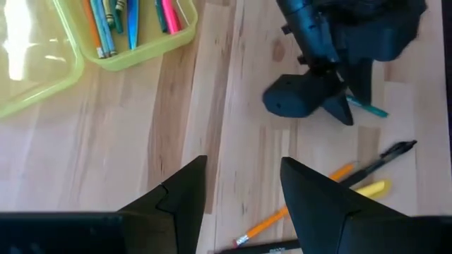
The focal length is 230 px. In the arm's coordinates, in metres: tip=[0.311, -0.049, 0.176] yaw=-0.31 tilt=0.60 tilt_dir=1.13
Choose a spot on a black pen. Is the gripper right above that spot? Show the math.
Black pen: pixel (402, 147)
Spot straight below the gripper: (223, 179)
Error right in the image ≈ 0.238 m
Error up in the image ≈ 0.041 m
Image right, in the arm's axes = (cos(yaw), sin(yaw)) = (cos(-0.31), sin(-0.31)) = (0.952, -0.305)
Image up, in the arm's axes = (-sin(yaw), cos(yaw)) = (0.305, 0.952)
Move = error right × image right + error up × image up = 0.238 × (0.952, -0.305) + 0.041 × (0.305, 0.952) = (0.239, -0.034) m
New position = tip + move = (0.311, -0.049) + (0.239, -0.034) = (0.550, -0.083) m
Length of the move = √(0.239² + (-0.034)²) = 0.241 m
Lined up (within 0.02 m)? 0.241 ≥ 0.02, so no
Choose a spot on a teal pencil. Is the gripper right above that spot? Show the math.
Teal pencil: pixel (99, 31)
Spot straight below the gripper: (223, 179)
Error right in the image ≈ -0.160 m
Error up in the image ≈ 0.185 m
Image right, in the arm's axes = (cos(yaw), sin(yaw)) = (cos(-0.31), sin(-0.31)) = (0.952, -0.305)
Image up, in the arm's axes = (-sin(yaw), cos(yaw)) = (0.305, 0.952)
Move = error right × image right + error up × image up = -0.160 × (0.952, -0.305) + 0.185 × (0.305, 0.952) = (-0.096, 0.225) m
New position = tip + move = (0.311, -0.049) + (-0.096, 0.225) = (0.215, 0.176) m
Length of the move = √((-0.096)² + 0.225²) = 0.245 m
Lined up (within 0.02 m)? 0.245 ≥ 0.02, so no
